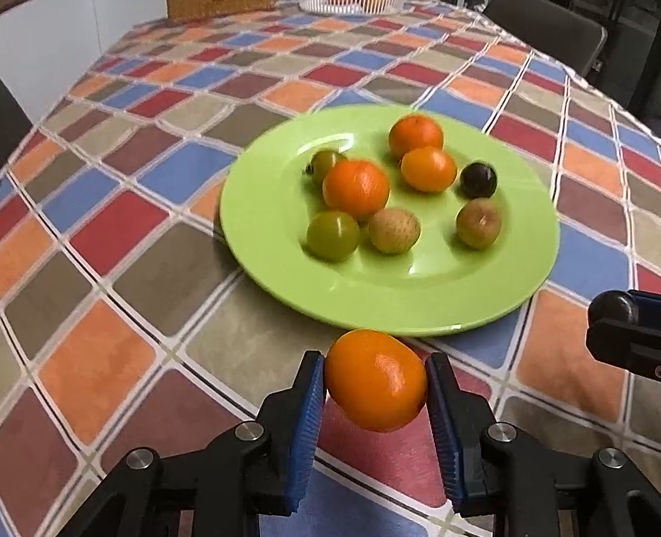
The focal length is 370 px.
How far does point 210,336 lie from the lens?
0.19 metres

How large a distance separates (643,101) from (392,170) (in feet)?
4.82

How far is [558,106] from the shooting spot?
38.3 centimetres

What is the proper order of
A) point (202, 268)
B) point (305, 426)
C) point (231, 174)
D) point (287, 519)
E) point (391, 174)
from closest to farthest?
point (305, 426) < point (287, 519) < point (202, 268) < point (231, 174) < point (391, 174)

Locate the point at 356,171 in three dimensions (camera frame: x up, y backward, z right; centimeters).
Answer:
(5.6, -21.2, 1.5)

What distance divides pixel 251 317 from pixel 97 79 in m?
0.57

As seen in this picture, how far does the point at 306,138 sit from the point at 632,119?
0.49 meters

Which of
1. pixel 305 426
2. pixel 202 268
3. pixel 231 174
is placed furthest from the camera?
pixel 231 174

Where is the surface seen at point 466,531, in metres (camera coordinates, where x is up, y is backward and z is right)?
(-0.111, -0.121, 0.053)

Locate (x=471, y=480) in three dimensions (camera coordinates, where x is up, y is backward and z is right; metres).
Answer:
(-0.045, -0.065, 0.028)

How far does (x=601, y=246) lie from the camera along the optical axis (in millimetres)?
223

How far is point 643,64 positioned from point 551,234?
1.52m

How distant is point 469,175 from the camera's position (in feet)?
0.78

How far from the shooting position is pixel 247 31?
56.9 cm

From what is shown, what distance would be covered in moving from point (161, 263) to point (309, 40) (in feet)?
1.52

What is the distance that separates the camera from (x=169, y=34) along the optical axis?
613 millimetres

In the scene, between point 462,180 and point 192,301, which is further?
point 462,180

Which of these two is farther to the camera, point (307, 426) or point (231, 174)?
point (231, 174)

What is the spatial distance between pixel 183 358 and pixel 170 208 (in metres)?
0.12

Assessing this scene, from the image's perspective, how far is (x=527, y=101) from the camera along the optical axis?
382mm

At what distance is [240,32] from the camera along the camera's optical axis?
0.57m

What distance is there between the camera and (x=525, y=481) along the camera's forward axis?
0.06 metres

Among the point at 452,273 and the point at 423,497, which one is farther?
the point at 452,273
